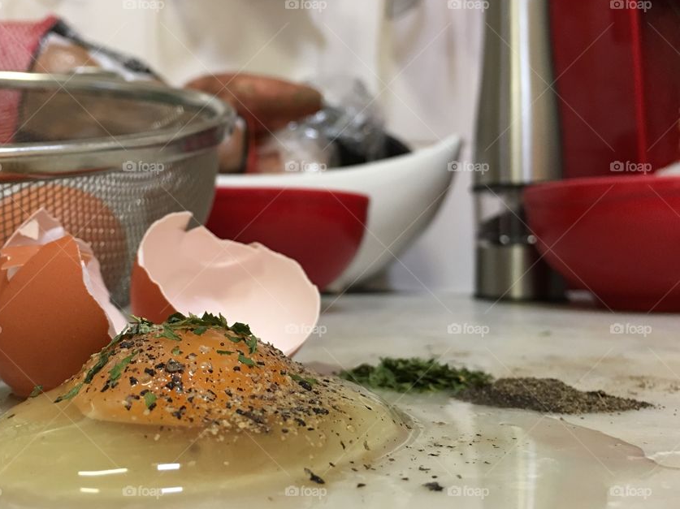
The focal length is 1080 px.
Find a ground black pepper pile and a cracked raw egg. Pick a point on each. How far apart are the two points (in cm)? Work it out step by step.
Ground black pepper pile: at (546, 397), depth ≈ 29.8 cm
Cracked raw egg: at (182, 421), depth ≈ 25.2 cm
Gap in the image plane ≈ 9.6 cm
Depth gap = 29.8 - 25.2 = 4.6 cm
Distance = √(gap in the image plane² + depth gap²) = √(9.6² + 4.6²) = 10.6 cm
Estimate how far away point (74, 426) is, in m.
0.253
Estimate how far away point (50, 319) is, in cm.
30.1
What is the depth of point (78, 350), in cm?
30.2
